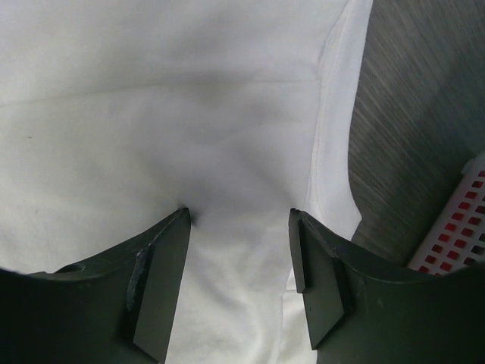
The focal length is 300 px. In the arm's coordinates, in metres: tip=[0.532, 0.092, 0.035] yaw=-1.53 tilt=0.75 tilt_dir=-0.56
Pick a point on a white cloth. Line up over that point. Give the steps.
White cloth: at (144, 108)
Going straight down, the gripper lands at: (227, 209)
Gap right in the image ≈ -0.039 m
Gap up in the image ≈ 0.054 m
Image right, in the arm's axes = (cos(yaw), sin(yaw)) = (cos(-1.53), sin(-1.53)) = (0.041, -0.999)
Image up, in the arm's axes = (-sin(yaw), cos(yaw)) = (0.999, 0.041)
Move = gap right * image right + gap up * image up = -0.039 * (0.041, -0.999) + 0.054 * (0.999, 0.041) = (0.052, 0.041) m
New position = tip + move = (0.532, 0.092) + (0.052, 0.041) = (0.584, 0.133) m
Distance to move = sqrt(0.052^2 + 0.041^2) = 0.066 m
Already lined up (within 0.02 m)? 0.066 >= 0.02, so no
